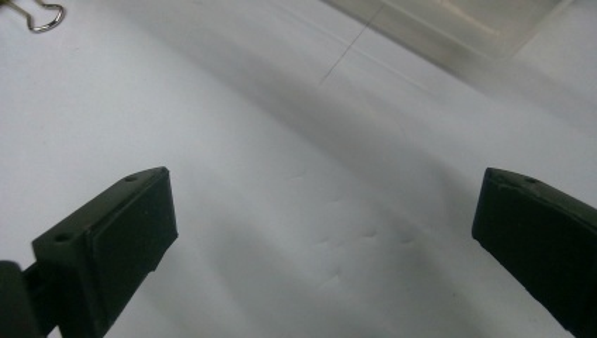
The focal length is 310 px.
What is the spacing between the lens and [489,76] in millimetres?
140

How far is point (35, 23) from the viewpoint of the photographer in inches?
5.66

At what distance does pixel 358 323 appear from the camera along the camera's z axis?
0.105 m

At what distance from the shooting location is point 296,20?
149mm

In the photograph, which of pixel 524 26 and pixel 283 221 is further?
pixel 524 26

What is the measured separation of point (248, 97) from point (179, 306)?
8.6 cm

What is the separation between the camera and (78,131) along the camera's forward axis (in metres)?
0.126

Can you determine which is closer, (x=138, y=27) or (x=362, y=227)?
(x=362, y=227)

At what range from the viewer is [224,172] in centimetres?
12.2

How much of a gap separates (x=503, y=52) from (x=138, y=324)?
0.191 meters

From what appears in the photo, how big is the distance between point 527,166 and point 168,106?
0.153m

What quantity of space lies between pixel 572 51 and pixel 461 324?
139 millimetres

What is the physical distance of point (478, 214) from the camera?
0.087m

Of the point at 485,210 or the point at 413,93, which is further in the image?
the point at 413,93

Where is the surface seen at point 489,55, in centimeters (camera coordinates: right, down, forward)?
(9.0, -5.3, 14.4)

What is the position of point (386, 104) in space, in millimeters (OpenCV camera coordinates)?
(39, -28, 134)

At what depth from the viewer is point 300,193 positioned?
0.393 ft
